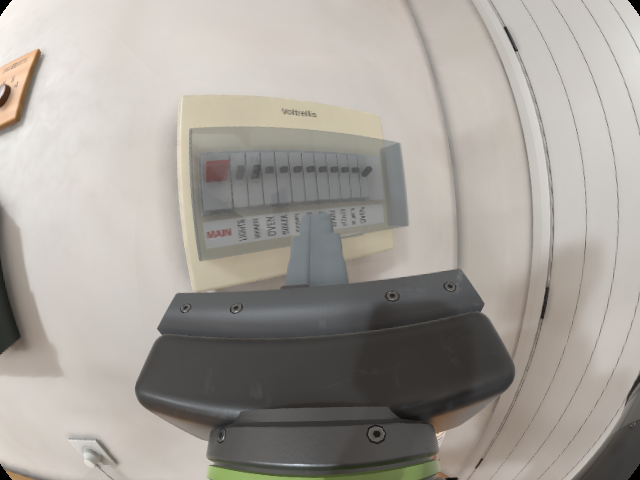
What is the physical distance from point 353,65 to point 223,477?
59.6cm

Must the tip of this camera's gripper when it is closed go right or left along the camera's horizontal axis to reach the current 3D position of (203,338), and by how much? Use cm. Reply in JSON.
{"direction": "left", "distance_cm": 3.4}

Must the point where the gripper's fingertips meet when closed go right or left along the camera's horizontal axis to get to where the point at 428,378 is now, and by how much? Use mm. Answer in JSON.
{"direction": "right", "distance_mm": 27}

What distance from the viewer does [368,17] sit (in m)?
0.44

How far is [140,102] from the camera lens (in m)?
0.23

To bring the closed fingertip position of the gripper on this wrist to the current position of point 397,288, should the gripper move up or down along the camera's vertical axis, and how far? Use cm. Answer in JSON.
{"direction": "down", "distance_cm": 2.5}

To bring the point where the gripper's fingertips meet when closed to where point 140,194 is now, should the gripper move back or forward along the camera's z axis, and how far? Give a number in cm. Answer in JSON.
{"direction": "forward", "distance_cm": 9.2}

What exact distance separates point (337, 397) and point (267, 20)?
1.817ft

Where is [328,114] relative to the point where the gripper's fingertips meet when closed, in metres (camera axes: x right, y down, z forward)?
(0.014, -0.175, 0.148)

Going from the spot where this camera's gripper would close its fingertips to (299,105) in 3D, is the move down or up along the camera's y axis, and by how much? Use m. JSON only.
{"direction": "up", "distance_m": 0.176}

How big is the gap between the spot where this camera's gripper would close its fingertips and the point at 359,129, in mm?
252

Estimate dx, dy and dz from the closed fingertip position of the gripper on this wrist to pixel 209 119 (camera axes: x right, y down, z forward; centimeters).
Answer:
(-12.8, -13.3, 6.8)

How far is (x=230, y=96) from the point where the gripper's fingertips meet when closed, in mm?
215

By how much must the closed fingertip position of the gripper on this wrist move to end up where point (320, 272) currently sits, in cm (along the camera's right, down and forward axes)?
(0.2, 2.4, -5.9)

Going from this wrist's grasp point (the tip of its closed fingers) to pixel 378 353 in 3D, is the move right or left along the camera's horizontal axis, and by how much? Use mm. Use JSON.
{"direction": "right", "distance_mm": 17}

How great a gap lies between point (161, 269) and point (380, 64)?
0.64 meters

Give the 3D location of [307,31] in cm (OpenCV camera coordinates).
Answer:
(-2.6, -44.1, 36.0)

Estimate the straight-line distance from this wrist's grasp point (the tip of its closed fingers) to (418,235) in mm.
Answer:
451

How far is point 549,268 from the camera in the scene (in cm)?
40.0

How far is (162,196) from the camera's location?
272mm
